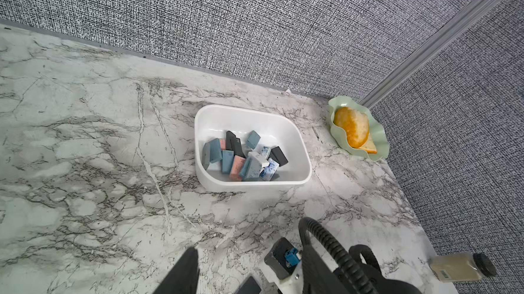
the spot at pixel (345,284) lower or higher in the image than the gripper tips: lower
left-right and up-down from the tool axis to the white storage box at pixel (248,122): 0.004 metres right; 0.075 metres down
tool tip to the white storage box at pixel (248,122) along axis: 0.358 metres
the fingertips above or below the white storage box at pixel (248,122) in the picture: below
